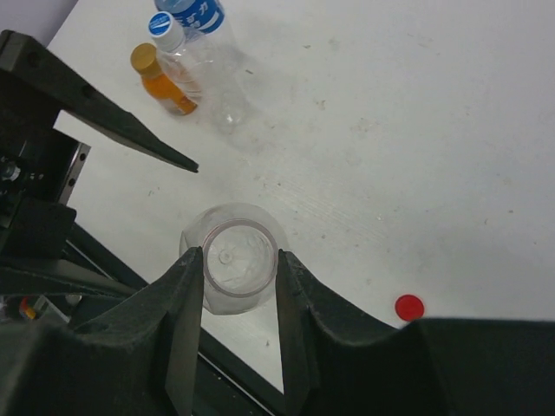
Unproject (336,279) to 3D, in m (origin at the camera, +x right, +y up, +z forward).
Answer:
(0.075, -0.091, 0.487)

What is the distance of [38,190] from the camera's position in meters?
0.239

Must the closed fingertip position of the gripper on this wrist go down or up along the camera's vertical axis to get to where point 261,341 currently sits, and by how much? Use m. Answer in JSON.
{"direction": "down", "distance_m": 0.156}

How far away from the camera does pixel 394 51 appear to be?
0.533 metres

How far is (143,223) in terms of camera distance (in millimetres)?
558

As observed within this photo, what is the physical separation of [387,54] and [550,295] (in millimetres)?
359

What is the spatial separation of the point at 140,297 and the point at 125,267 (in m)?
0.503

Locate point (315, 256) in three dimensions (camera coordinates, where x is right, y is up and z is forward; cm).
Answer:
(4.8, -6.4, 49.8)

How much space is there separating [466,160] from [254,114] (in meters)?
0.289

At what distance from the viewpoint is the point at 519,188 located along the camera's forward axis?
18.40 inches

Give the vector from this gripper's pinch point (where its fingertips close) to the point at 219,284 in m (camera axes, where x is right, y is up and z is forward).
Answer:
(-0.012, -0.017, 0.024)

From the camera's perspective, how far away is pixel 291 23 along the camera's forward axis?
57.3 centimetres

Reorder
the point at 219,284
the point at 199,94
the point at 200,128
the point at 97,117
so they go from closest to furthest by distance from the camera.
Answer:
1. the point at 219,284
2. the point at 97,117
3. the point at 199,94
4. the point at 200,128

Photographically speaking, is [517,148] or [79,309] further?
[79,309]

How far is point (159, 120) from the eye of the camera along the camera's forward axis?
0.587 m

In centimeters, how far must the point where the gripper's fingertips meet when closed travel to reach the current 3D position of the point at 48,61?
15.1

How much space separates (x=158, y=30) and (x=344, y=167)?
284 mm

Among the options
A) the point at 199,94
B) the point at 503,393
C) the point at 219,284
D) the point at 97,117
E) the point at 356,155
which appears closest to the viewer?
the point at 503,393

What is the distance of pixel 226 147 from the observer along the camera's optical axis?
0.555m

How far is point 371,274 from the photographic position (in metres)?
0.480

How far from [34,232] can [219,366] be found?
33.9 centimetres

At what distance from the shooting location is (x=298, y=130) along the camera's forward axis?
0.537 metres

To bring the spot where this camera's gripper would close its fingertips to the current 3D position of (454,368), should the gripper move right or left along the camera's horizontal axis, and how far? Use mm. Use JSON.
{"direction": "right", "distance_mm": 30}

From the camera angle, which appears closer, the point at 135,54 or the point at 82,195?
the point at 135,54

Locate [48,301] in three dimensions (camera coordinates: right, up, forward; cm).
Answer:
(-35.7, -14.6, 55.8)

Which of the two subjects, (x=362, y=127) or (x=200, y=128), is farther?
(x=200, y=128)

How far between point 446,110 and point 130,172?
0.462 meters
